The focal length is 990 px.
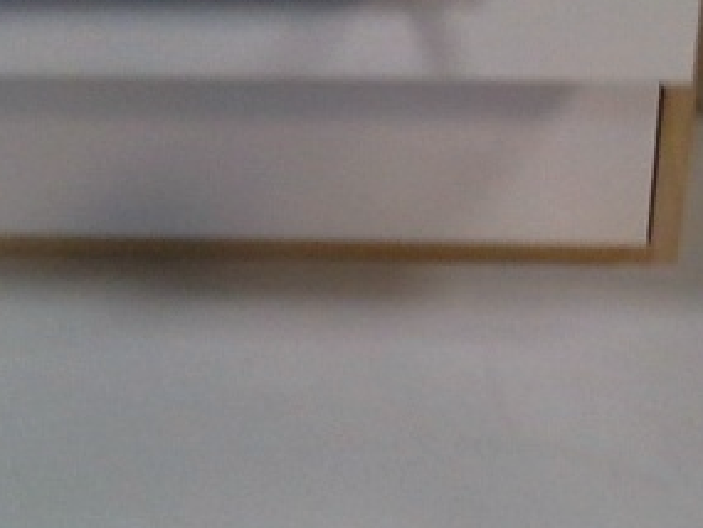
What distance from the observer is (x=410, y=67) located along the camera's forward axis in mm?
266

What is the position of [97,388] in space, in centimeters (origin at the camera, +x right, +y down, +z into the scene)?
(-8.9, 4.5, 36.5)

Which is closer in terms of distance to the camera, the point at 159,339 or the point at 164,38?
the point at 164,38

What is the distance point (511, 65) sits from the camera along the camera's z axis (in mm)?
261

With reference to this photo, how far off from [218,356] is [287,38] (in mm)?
145

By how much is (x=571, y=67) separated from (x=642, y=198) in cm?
13.9

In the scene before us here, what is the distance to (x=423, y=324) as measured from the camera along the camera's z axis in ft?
1.237

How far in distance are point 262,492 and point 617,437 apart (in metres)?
0.115

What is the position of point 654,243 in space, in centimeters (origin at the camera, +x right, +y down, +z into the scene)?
(12.4, -0.9, 39.3)

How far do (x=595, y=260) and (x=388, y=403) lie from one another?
0.119 metres

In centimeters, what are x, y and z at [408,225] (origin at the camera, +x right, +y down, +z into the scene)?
(2.4, -1.5, 40.7)

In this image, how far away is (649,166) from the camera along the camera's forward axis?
1.228ft

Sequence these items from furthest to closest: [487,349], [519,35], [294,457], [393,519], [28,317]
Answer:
1. [28,317]
2. [487,349]
3. [294,457]
4. [393,519]
5. [519,35]

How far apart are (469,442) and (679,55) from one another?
5.47 inches

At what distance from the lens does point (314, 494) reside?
30.5 centimetres

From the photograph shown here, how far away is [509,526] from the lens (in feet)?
0.926

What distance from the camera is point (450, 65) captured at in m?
0.264

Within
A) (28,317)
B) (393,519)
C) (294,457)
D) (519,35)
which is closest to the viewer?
(519,35)

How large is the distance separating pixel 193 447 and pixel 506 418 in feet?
0.341

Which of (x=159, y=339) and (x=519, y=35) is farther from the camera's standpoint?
(x=159, y=339)

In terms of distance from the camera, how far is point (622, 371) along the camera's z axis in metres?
0.340

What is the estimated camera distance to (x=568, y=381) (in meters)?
0.339

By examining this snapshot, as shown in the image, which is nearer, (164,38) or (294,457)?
(164,38)
